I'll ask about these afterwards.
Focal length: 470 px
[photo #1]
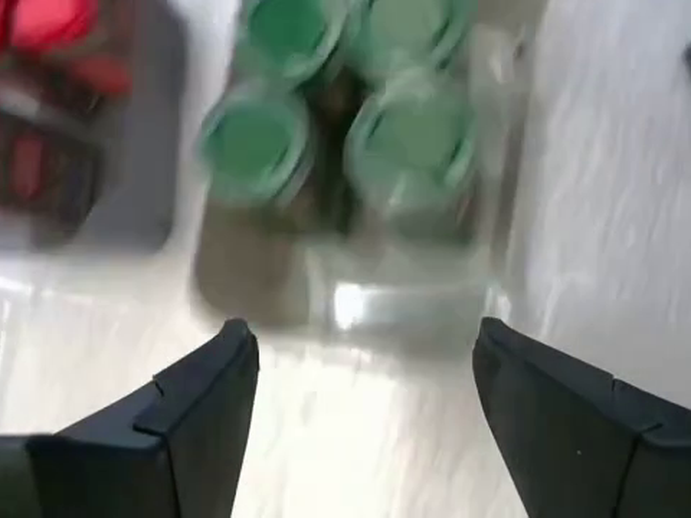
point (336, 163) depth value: 22 cm
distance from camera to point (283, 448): 27 cm
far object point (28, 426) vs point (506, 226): Point (28, 426)
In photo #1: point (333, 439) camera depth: 27 cm
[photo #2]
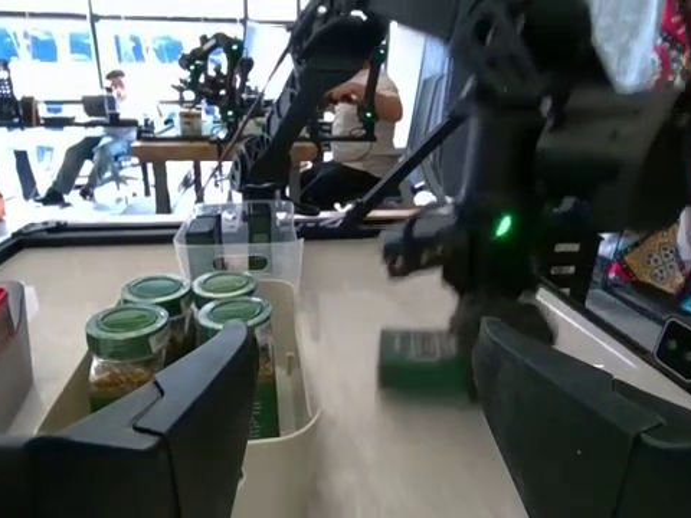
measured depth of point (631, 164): 25 cm
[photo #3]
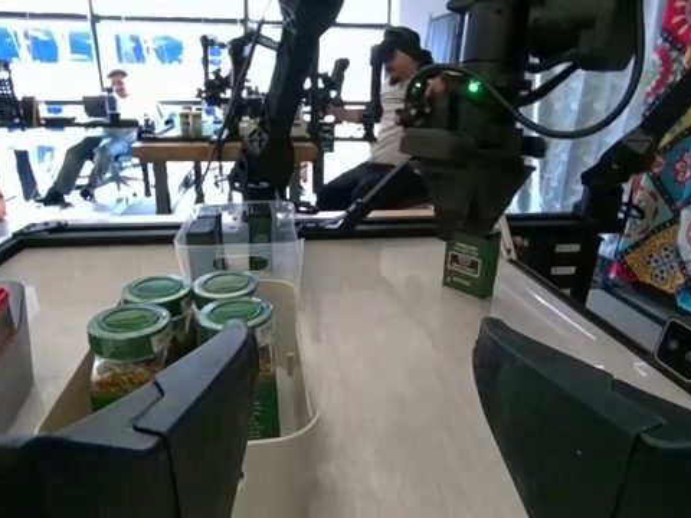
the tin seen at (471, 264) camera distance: 60 cm
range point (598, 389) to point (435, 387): 37 cm
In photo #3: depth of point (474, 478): 32 cm
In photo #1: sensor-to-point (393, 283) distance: 27 cm
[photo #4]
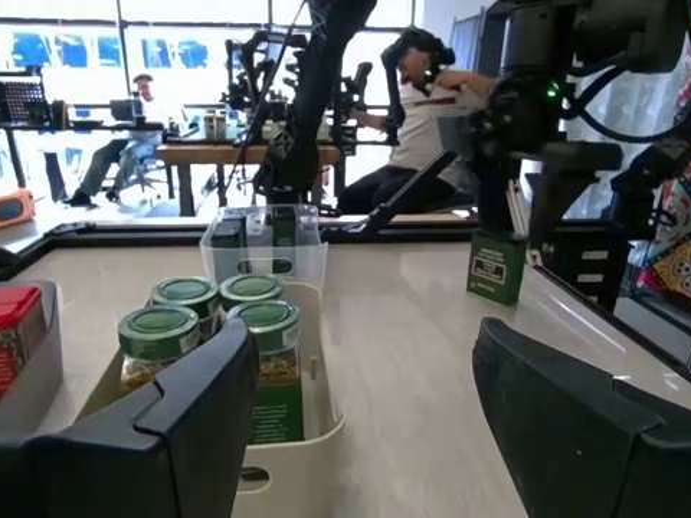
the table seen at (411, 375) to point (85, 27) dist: 359 cm
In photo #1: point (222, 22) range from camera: 32 cm
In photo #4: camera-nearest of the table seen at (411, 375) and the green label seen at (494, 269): The table
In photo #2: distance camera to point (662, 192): 26 cm
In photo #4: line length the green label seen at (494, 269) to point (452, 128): 19 cm
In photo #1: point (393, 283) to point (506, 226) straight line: 7 cm
